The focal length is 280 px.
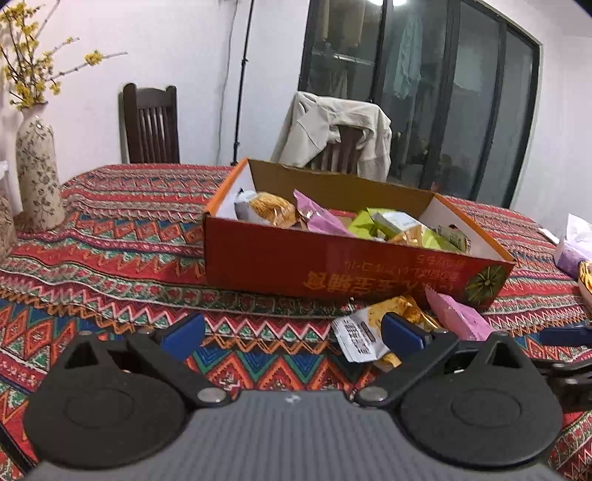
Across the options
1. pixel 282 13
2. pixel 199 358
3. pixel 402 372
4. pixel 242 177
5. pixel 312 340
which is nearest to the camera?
pixel 402 372

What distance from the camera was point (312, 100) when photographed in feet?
3.80

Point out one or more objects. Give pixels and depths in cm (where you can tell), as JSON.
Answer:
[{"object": "patterned tablecloth", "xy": [111, 237], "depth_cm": 31.0}, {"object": "white-and-gold packet", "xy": [365, 339], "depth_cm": 20.7}, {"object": "flowered vase", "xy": [37, 167]}, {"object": "beige jacket", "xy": [333, 137], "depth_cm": 123.1}]

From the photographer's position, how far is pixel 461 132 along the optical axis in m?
1.94

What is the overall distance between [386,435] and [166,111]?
116.3 cm

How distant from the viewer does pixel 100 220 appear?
13.39 inches

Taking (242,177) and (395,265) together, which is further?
(242,177)

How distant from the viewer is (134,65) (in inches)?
24.35

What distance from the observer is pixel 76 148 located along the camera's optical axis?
1.542ft

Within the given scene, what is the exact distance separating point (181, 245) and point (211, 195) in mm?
175

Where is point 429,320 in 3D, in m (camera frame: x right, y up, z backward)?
(0.107, -0.059, -0.194)

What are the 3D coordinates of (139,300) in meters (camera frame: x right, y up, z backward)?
(-0.141, -0.050, -0.222)

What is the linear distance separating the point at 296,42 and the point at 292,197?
168.3 centimetres

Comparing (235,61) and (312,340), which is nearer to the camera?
(312,340)

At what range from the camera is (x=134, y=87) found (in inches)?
23.49

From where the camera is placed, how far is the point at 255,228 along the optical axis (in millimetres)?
209

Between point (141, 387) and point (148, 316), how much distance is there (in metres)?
0.18

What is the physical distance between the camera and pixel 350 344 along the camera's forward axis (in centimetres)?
20.2
